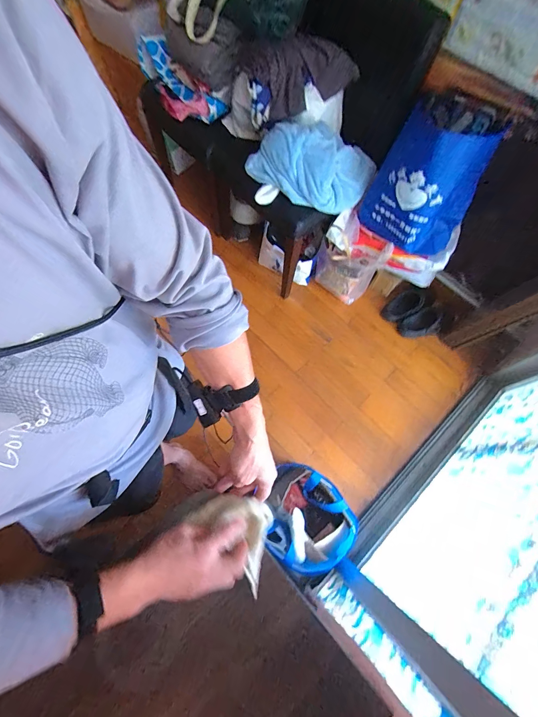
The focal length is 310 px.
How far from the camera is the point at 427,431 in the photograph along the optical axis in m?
1.359

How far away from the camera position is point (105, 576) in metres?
0.374

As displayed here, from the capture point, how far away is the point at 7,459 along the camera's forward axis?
23.9 centimetres

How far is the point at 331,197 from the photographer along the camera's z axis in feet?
3.629

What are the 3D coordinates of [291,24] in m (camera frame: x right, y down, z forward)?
(0.074, -1.103, 1.050)

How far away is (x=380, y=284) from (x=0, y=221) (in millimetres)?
1512

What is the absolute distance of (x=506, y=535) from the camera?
705 mm

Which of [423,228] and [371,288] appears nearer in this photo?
[423,228]

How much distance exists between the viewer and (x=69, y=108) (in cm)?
16.4

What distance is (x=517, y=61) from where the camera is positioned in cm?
96.6

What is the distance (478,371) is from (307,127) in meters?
1.231

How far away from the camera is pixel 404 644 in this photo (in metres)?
0.571

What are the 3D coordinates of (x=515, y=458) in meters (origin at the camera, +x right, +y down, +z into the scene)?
(0.708, 0.288, 0.922)

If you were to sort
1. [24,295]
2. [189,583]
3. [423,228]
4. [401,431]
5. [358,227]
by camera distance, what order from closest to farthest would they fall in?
1. [24,295]
2. [189,583]
3. [423,228]
4. [358,227]
5. [401,431]

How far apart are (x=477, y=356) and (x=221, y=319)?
1468mm

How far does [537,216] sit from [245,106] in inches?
45.12

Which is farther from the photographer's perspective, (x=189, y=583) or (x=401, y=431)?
(x=401, y=431)

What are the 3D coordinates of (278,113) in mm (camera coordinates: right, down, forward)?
(33, -898, 1160)

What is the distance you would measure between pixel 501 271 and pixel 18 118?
165.4cm

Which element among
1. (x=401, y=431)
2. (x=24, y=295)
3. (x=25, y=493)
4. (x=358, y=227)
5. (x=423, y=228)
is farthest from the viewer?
(x=401, y=431)

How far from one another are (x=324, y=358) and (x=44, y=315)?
131.8 centimetres

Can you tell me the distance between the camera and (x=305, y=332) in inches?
59.29

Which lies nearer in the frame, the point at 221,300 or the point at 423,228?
the point at 221,300
